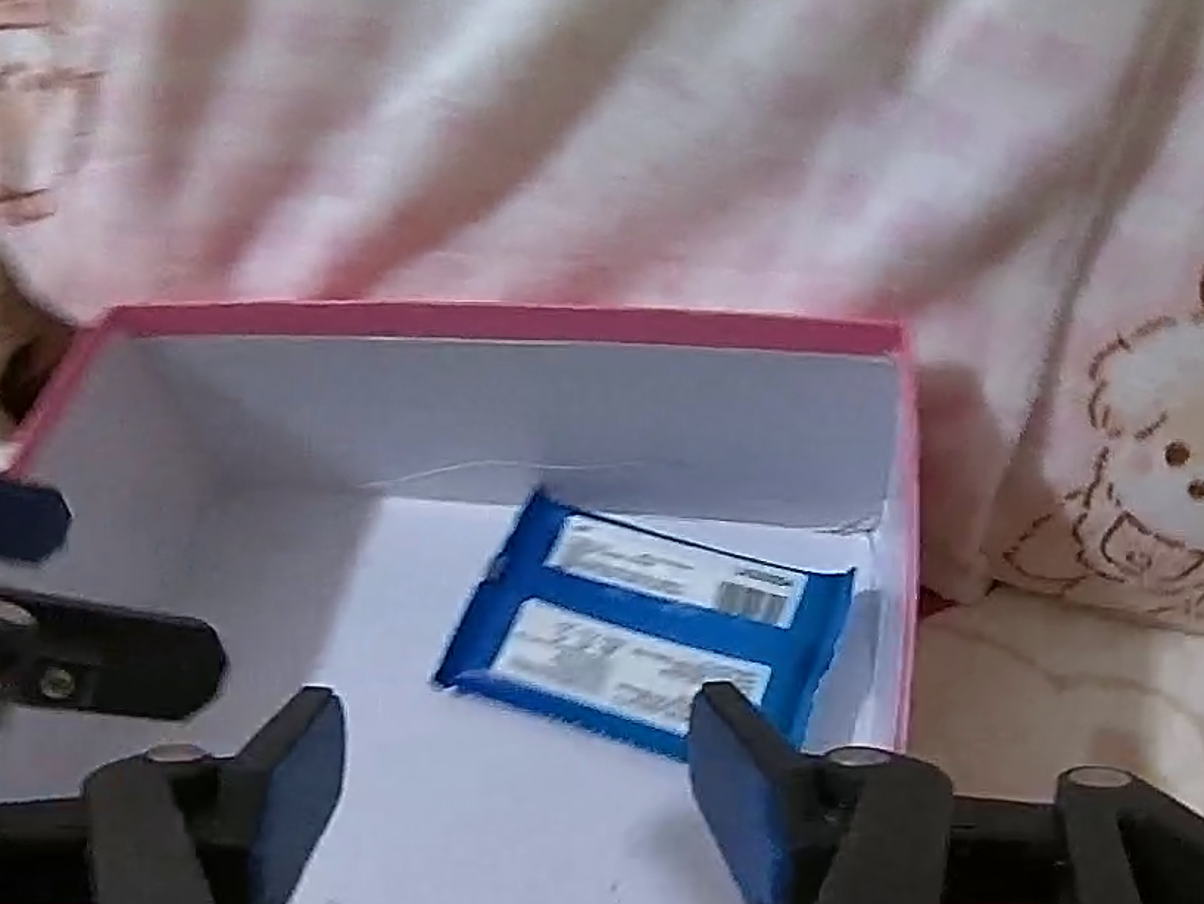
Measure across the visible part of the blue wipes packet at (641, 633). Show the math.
True size ≈ 12.3 cm
Endpoints: (474, 592), (821, 678)
Size in the image = sqrt((821 - 474)^2 + (678 - 592)^2) = 357 px
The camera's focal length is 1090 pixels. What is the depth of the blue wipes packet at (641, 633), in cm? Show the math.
Distance from the camera = focal length * true size / size in the image = 1090 * 12.3 / 357 = 37.6 cm
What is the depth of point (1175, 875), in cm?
7.1
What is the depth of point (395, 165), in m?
0.368
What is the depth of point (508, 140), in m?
0.351
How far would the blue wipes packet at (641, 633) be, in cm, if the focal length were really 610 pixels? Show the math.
Distance from the camera = focal length * true size / size in the image = 610 * 12.3 / 357 = 21.0 cm
